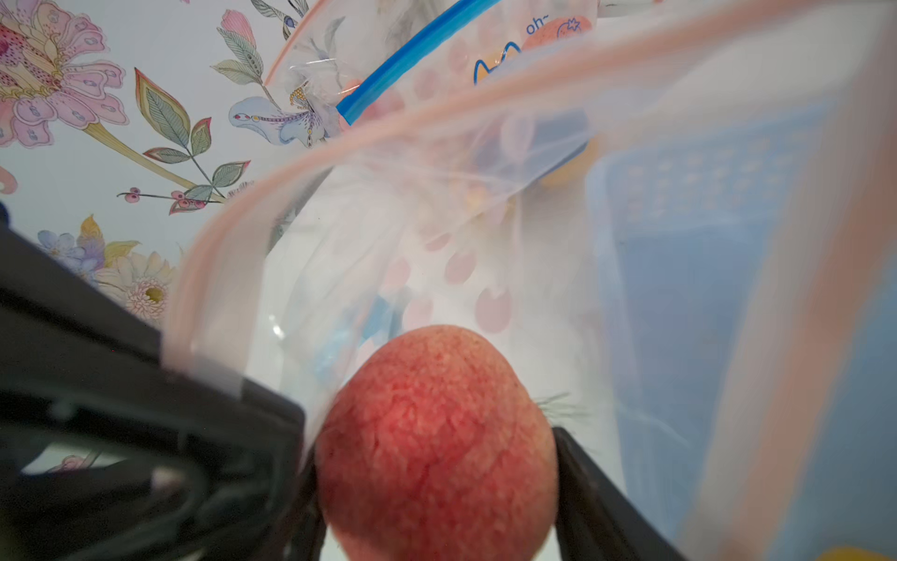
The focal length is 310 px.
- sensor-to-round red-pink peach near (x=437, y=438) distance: 2.8 inches
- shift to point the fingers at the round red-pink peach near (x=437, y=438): left 0.0 inches, up 1.0 inches
